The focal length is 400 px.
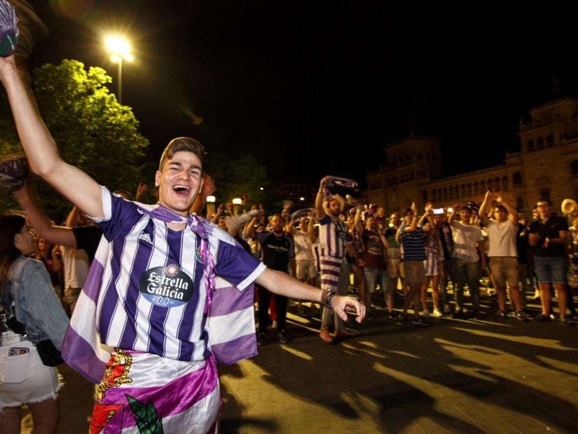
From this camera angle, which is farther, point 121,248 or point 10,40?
point 121,248

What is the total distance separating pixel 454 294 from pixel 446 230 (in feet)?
5.64

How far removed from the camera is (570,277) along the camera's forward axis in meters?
12.5

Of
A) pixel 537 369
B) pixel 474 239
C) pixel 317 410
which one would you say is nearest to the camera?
pixel 317 410

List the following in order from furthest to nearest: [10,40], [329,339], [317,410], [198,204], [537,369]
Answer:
1. [329,339]
2. [537,369]
3. [317,410]
4. [198,204]
5. [10,40]

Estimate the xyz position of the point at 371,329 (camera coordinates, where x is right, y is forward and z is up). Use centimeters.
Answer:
(175, 851, -238)

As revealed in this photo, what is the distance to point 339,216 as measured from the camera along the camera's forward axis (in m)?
8.09

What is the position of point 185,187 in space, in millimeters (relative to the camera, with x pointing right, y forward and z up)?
(-555, 2146, 157)

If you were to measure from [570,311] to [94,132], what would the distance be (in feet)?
73.8

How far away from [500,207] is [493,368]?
14.4ft

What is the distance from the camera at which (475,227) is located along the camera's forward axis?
9.66 metres

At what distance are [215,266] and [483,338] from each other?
6.56 metres

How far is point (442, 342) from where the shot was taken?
7091mm

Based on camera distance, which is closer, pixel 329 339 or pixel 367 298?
pixel 329 339

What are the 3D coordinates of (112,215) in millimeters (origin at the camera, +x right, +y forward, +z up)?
(-872, 1985, 7)

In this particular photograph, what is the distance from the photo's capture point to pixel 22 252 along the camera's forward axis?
3.12m

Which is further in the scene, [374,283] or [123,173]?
[123,173]

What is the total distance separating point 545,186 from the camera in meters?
55.4

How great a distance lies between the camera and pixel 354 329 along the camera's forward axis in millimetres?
8516

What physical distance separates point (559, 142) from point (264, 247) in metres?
61.2

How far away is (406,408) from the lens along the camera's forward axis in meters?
4.41

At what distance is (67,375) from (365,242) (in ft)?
22.2

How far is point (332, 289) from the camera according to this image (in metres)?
7.47
